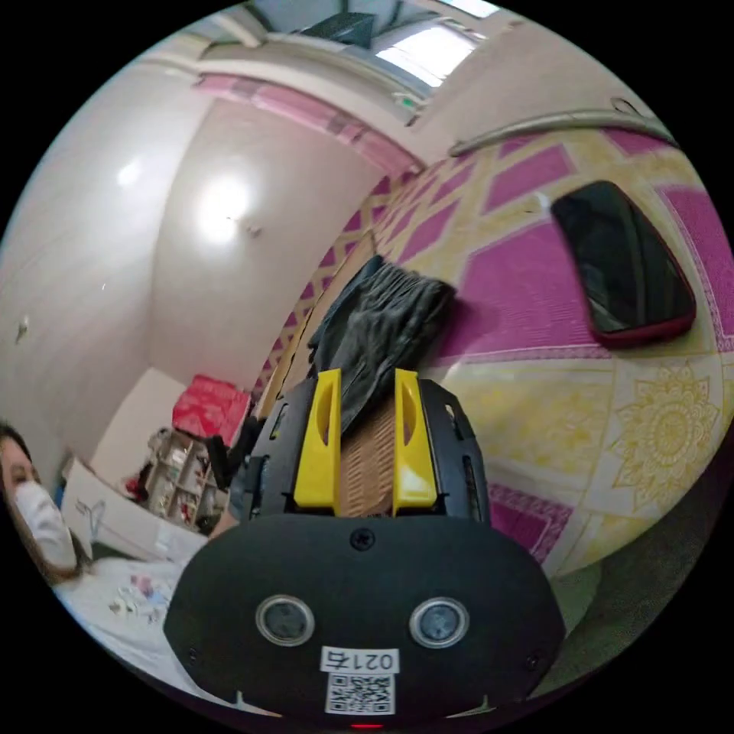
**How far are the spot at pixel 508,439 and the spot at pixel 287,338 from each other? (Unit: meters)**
2.80 m

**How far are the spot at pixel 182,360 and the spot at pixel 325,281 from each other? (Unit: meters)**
2.80 m

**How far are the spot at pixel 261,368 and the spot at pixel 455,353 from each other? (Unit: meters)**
3.21 m

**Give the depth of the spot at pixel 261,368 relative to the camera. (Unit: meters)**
2.97 m

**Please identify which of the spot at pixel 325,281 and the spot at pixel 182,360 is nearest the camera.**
The spot at pixel 325,281

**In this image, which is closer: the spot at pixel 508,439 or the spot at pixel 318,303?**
The spot at pixel 508,439

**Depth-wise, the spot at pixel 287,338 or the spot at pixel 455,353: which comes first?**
The spot at pixel 455,353

